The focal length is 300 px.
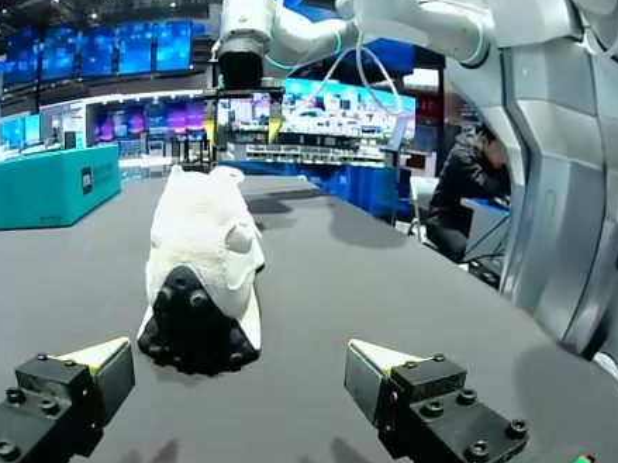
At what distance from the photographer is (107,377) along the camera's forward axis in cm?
6.4

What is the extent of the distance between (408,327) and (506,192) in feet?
4.54

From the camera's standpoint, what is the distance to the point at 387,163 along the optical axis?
9.272ft

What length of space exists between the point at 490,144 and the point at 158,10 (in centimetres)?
573.9

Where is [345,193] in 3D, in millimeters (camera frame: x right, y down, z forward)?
(360, -366, 2870)

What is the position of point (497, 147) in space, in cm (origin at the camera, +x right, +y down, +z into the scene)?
(93.5, -40.1, 119.6)

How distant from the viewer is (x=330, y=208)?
2.169 feet

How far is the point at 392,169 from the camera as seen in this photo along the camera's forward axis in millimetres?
2736

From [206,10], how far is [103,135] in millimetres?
3112

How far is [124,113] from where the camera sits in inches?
176.33

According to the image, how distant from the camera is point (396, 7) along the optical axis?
1.308 ft

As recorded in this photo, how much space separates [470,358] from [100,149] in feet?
2.54

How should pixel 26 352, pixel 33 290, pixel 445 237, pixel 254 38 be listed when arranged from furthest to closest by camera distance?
pixel 445 237 → pixel 254 38 → pixel 33 290 → pixel 26 352

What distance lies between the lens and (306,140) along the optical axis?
269.4 centimetres

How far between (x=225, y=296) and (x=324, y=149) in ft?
8.87

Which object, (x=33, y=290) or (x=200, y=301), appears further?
(x=33, y=290)

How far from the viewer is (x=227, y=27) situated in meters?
0.42

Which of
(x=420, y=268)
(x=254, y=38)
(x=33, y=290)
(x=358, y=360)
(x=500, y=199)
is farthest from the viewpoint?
(x=500, y=199)

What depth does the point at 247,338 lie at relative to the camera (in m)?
0.19

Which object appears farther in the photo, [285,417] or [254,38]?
[254,38]

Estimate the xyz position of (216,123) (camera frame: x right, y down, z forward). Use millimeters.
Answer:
(-145, -177, 444)

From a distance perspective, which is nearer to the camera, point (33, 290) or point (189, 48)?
point (33, 290)

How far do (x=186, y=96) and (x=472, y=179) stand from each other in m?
5.23
